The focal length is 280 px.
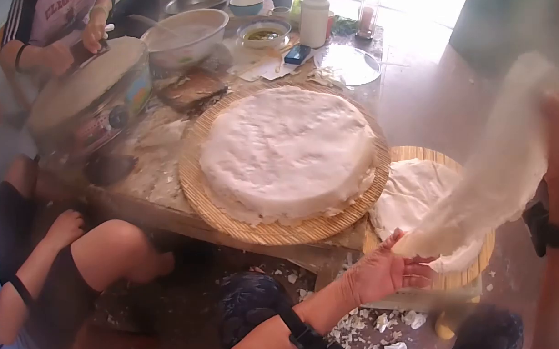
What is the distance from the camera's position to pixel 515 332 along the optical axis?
308 millimetres

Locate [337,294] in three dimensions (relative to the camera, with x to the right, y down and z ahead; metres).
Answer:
(0.076, 0.167, 0.357)

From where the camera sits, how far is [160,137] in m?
0.597

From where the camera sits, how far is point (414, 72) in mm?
1589

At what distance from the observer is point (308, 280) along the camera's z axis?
33.44 inches

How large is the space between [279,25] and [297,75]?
26.7 centimetres

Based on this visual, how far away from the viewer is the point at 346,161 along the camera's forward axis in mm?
506

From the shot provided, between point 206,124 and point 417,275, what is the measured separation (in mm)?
521

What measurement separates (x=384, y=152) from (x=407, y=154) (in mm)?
307

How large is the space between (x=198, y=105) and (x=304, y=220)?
410 mm

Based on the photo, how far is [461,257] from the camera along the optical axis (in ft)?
1.866

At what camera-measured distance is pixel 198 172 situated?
52.8 cm

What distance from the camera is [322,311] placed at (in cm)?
34.5

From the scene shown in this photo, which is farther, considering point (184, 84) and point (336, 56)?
point (336, 56)

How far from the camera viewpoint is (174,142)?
1.942ft

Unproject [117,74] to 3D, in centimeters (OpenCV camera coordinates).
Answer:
(-37.9, -22.2, 52.3)

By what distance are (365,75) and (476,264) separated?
609 mm

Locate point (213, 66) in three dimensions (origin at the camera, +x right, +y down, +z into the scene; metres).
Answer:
(-0.204, -0.307, 0.753)

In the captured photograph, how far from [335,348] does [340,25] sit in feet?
3.169
